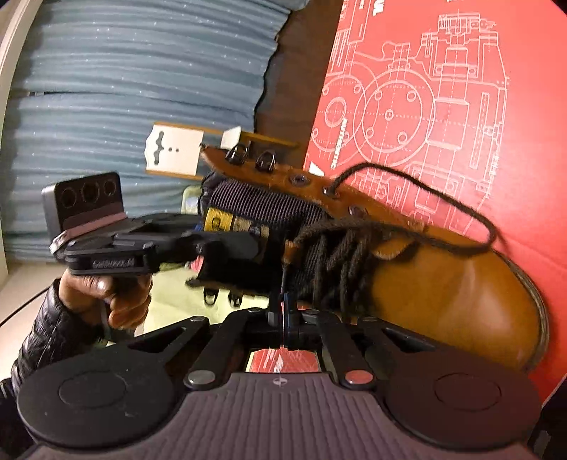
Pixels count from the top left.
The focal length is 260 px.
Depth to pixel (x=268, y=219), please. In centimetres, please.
About 16.6 cm
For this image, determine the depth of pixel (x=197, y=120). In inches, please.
About 81.2 in
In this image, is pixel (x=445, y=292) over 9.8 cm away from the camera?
Yes
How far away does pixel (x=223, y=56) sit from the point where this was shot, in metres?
About 1.911 m
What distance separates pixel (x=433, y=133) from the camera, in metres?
About 0.200 m
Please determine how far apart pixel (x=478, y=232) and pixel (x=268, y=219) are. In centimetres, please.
About 16.3 cm
